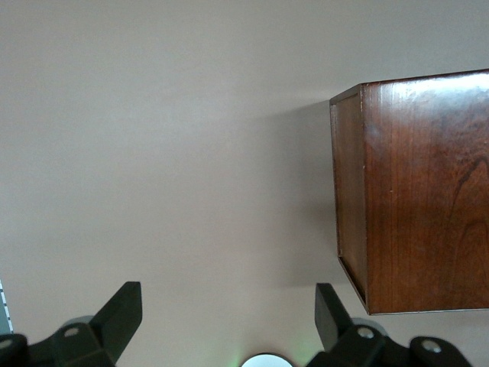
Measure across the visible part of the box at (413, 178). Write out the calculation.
Actual size ≈ 33.7 cm
Endpoints: (408, 78), (420, 311)
Apparent size = √((420 - 408)² + (311 - 78)²) = 233 px
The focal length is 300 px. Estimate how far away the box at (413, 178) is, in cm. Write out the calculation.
Depth = focal length × actual size / apparent size = 300 × 33.7 / 233 = 43.4 cm
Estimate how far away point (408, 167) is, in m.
0.407
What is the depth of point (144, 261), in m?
0.690
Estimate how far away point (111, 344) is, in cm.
12.0
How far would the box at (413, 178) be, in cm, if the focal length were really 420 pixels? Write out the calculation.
Depth = focal length × actual size / apparent size = 420 × 33.7 / 233 = 60.7 cm
